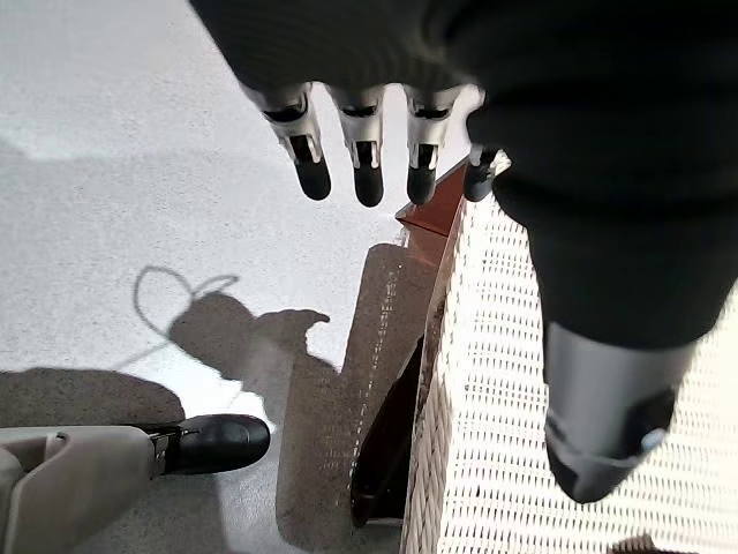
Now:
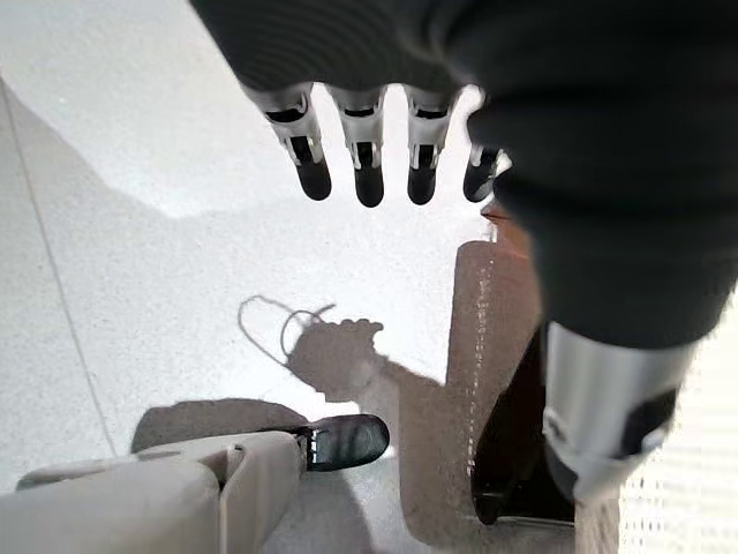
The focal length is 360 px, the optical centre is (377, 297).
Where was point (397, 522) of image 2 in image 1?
[268, 524]
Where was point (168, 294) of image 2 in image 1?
[20, 260]
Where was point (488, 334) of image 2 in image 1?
[387, 337]
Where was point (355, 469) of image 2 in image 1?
[228, 471]
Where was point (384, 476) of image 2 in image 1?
[260, 478]
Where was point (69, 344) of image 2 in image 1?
out of view
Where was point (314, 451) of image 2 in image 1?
[179, 453]
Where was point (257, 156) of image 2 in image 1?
[155, 116]
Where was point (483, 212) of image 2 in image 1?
[398, 217]
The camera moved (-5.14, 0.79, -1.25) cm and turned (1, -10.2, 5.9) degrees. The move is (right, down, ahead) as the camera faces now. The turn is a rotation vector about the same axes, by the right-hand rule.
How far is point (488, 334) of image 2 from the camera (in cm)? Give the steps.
In image 1: (387, 337)
Lens distortion: small
Corrected for the turn = (387, 337) rotated by (-1, 10.2, -5.9) degrees = (457, 340)
Shift in x = 457 - 488 = -31 px
Pixels from centre = 457 - 377 = 80 px
Depth = (focal length * move right - pixels from centre * move ahead) / shift = (360 * (-5.14) - 80 * (-1.25)) / (-31) = (-1850.4 - (-100)) / (-31) = -1750.4 / (-31) = 56.5 cm
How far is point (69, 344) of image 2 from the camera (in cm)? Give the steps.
In image 1: out of view, so can't triangulate
Depth ≈ 48.8 cm
